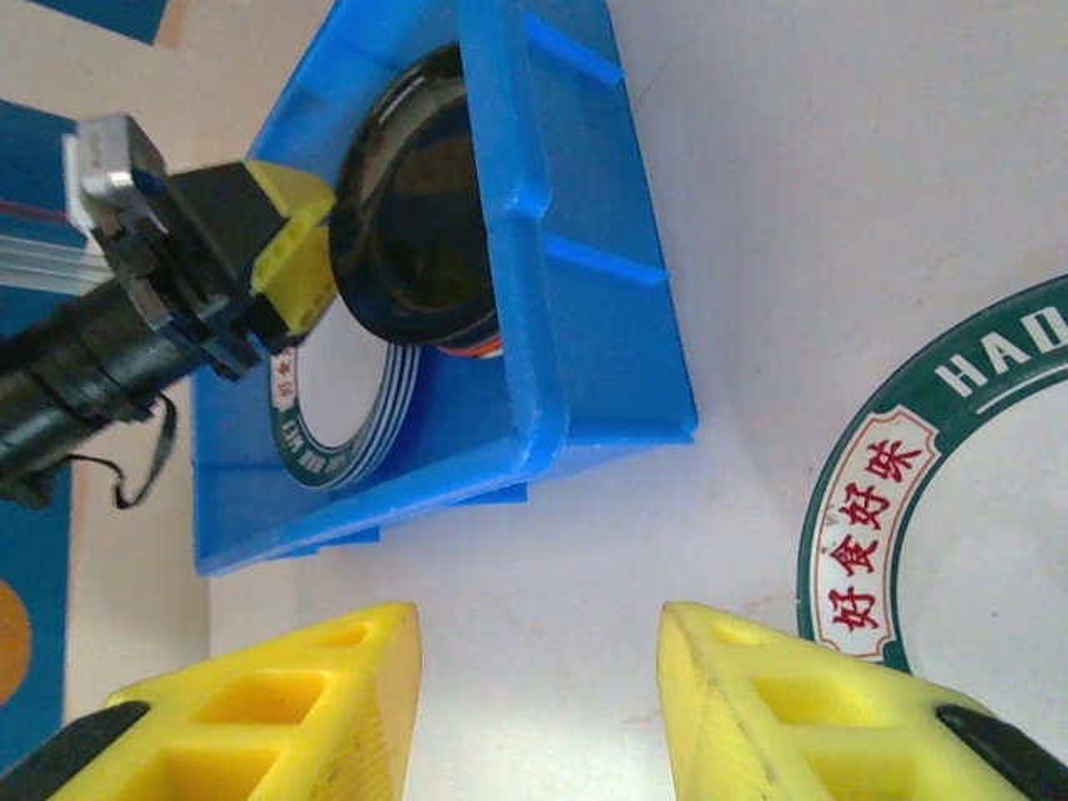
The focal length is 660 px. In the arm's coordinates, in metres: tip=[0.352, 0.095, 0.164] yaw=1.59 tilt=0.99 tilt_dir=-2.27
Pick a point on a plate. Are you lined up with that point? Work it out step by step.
Plate: pixel (931, 563)
Going straight down, the gripper lands at: (916, 558)
Gap right in the image ≈ 0.004 m
Gap up in the image ≈ -0.001 m
Image right, in the arm's axes = (cos(yaw), sin(yaw)) = (cos(1.59), sin(1.59)) = (-0.019, 1.000)
Image up, in the arm's axes = (-sin(yaw), cos(yaw)) = (-1.000, -0.019)
Move = gap right × image right + gap up × image up = 0.004 × (-0.019, 1.000) + (-0.001) × (-1.000, -0.019) = (0.001, 0.004) m
Target = tip + move = (0.352, 0.095) + (0.001, 0.004) = (0.353, 0.099) m
Distance to move = √(0.001² + 0.004²) = 0.004 m
Lined up (within 0.02 m)? 0.004 < 0.02, so yes
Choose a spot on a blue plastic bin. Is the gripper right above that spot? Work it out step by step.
Blue plastic bin: pixel (588, 387)
Going straight down, the gripper lands at: (916, 558)
Gap right in the image ≈ -0.072 m
Gap up in the image ≈ 0.050 m
Image right, in the arm's axes = (cos(yaw), sin(yaw)) = (cos(1.59), sin(1.59)) = (-0.019, 1.000)
Image up, in the arm's axes = (-sin(yaw), cos(yaw)) = (-1.000, -0.019)
Move = gap right × image right + gap up × image up = -0.072 × (-0.019, 1.000) + 0.050 × (-1.000, -0.019) = (-0.049, -0.073) m
Target = tip + move = (0.352, 0.095) + (-0.049, -0.073) = (0.303, 0.022) m
Distance to move = √((-0.049)² + (-0.073)²) = 0.088 m
Lined up (within 0.02 m)? 0.088 ≥ 0.02, so no
